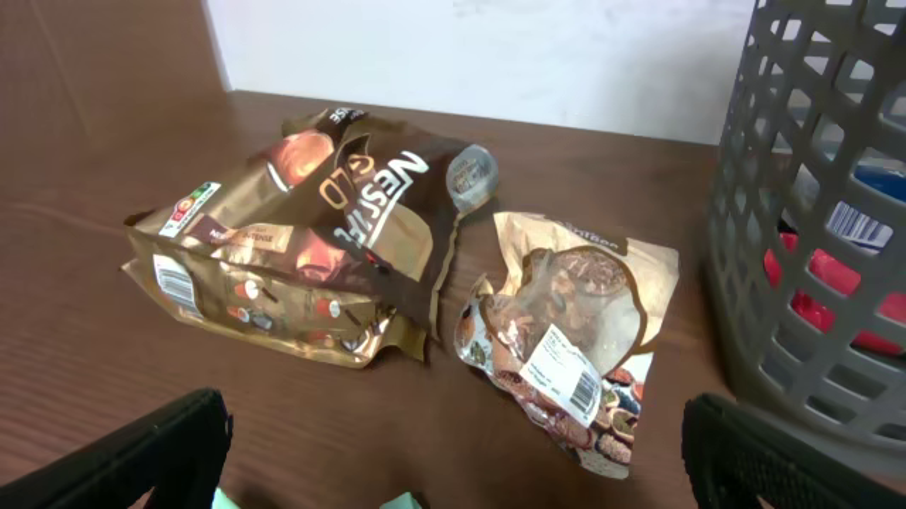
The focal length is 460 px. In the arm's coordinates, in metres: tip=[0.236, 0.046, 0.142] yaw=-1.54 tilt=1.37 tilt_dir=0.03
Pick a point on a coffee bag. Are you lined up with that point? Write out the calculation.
Coffee bag: pixel (305, 233)
Where the gripper would land, going straight down: below the picture
Gap right in the picture ≈ -0.090 m
Gap up in the picture ≈ 0.172 m
Picture right, in the arm's axes = (cos(yaw), sin(yaw)) = (cos(-1.54), sin(-1.54)) = (0.031, -1.000)
Picture up, in the arm's axes = (-sin(yaw), cos(yaw)) = (1.000, 0.031)
Move = gap right × picture right + gap up × picture up = -0.090 × (0.031, -1.000) + 0.172 × (1.000, 0.031) = (0.169, 0.095) m
Target = tip + move = (0.236, 0.046) + (0.169, 0.095) = (0.405, 0.141) m
Distance to move = √(0.169² + 0.095²) = 0.194 m
Lined up (within 0.02 m)? 0.194 ≥ 0.02, so no
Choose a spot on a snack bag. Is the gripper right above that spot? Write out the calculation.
Snack bag: pixel (574, 318)
Where the gripper would land, going straight down: below the picture
Gap right in the picture ≈ 0.080 m
Gap up in the picture ≈ 0.159 m
Picture right, in the arm's axes = (cos(yaw), sin(yaw)) = (cos(-1.54), sin(-1.54)) = (0.031, -1.000)
Picture up, in the arm's axes = (-sin(yaw), cos(yaw)) = (1.000, 0.031)
Move = gap right × picture right + gap up × picture up = 0.080 × (0.031, -1.000) + 0.159 × (1.000, 0.031) = (0.161, -0.075) m
Target = tip + move = (0.236, 0.046) + (0.161, -0.075) = (0.397, -0.029) m
Distance to move = √(0.161² + (-0.075)²) = 0.178 m
Lined up (within 0.02 m)? 0.178 ≥ 0.02, so no
